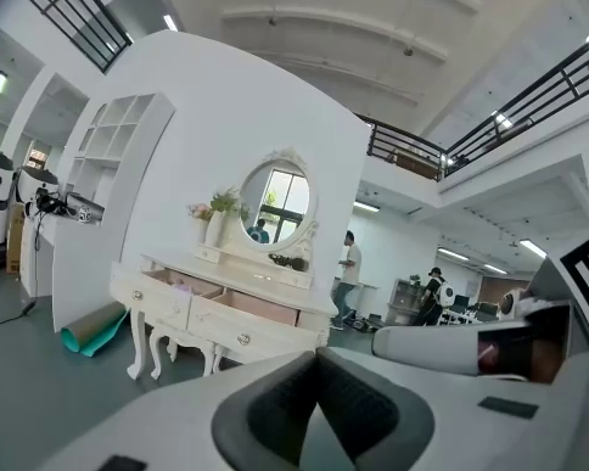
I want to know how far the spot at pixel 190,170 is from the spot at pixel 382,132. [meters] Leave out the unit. 3.370
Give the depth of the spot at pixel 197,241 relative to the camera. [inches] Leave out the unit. 46.0
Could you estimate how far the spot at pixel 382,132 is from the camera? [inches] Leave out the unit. 120.5
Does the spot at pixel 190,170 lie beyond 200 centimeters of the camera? No.
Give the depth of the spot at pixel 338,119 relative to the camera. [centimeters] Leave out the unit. 125.9
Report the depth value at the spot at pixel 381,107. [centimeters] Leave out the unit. 386.0
